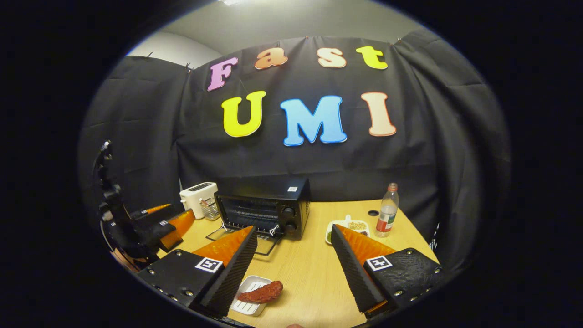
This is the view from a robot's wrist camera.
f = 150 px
How far does the camera sit from the spot at pixel (334, 207)?
Answer: Approximately 65.6 cm
Distance between the spot at pixel (302, 93) and the spot at pixel (334, 207) please
Answer: Approximately 69.0 cm
From the camera, how far is the spot at pixel (371, 142)?
Answer: Approximately 65.2 cm
Quick one: depth of the spot at pixel (294, 67)?
Answer: Approximately 66.7 cm
Estimate the camera's range to the spot at pixel (288, 205).
Answer: Approximately 42.0 cm
How far does the camera sit from the spot at pixel (182, 123)?
Answer: Approximately 85.4 cm
how far is it the spot at pixel (371, 142) to the spot at pixel (288, 205)
Answer: Approximately 54.2 cm
